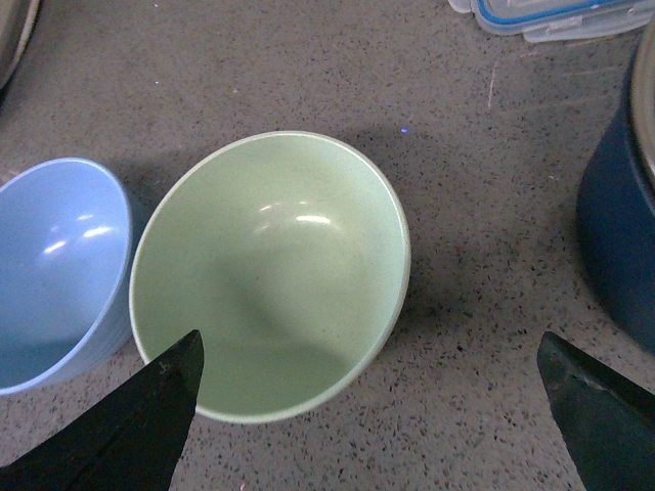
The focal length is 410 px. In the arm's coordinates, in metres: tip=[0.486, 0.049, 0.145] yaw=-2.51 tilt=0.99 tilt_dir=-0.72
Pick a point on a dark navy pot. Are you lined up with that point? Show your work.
Dark navy pot: at (615, 220)
Spot straight below the gripper: (415, 388)
Offset right in the image ≈ 0.083 m
Offset up in the image ≈ 0.051 m
Image right, in the arm's axes = (cos(yaw), sin(yaw)) = (cos(-2.51), sin(-2.51)) = (-0.807, -0.590)
Image up, in the arm's axes = (-sin(yaw), cos(yaw)) = (0.590, -0.807)
Move = offset right × image right + offset up × image up = 0.083 × (-0.807, -0.590) + 0.051 × (0.590, -0.807) = (-0.037, -0.090) m
Target = tip + move = (0.486, 0.049) + (-0.037, -0.090) = (0.449, -0.041) m
Length of the move = √((-0.037)² + (-0.090)²) = 0.097 m
Lined up (within 0.02 m)? 0.097 ≥ 0.02, so no
